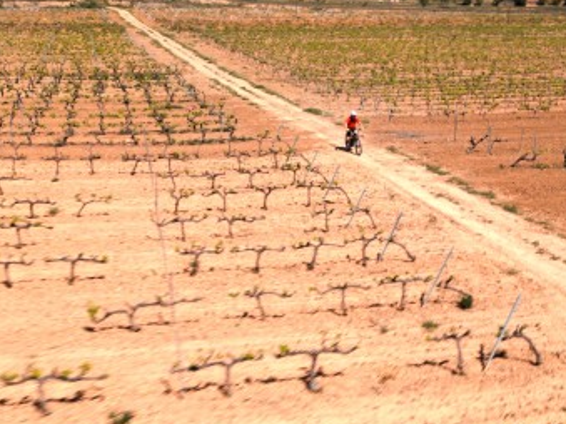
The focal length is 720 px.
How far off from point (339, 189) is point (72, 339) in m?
9.68

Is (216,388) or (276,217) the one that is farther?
(276,217)

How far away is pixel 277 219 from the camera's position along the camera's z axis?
16500 millimetres

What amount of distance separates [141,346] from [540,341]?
6.14m

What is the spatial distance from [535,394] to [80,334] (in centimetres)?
670

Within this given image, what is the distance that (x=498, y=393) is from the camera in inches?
381

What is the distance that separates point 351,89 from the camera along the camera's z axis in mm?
37797

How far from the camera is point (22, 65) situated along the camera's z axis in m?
43.1

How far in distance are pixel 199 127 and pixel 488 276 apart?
15639mm

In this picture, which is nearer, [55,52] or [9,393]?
[9,393]

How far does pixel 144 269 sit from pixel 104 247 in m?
1.51

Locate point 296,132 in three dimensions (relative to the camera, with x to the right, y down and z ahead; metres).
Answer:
(0.51, -2.96, 26.61)

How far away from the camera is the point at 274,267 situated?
539 inches

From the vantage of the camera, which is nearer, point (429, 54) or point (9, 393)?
point (9, 393)

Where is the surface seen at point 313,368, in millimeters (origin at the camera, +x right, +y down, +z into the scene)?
(415, 2120, 9772)

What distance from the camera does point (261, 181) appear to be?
19748 mm

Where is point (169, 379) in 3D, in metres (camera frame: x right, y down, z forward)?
(-1.54, 2.29, 9.95)

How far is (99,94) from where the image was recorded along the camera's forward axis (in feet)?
109

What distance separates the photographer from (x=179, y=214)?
16844 millimetres

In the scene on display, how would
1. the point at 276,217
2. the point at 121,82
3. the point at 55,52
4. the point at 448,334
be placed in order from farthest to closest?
the point at 55,52
the point at 121,82
the point at 276,217
the point at 448,334

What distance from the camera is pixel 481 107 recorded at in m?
32.9

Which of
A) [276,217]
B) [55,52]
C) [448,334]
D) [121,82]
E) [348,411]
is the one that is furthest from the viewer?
[55,52]

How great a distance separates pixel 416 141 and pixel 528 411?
17365 millimetres
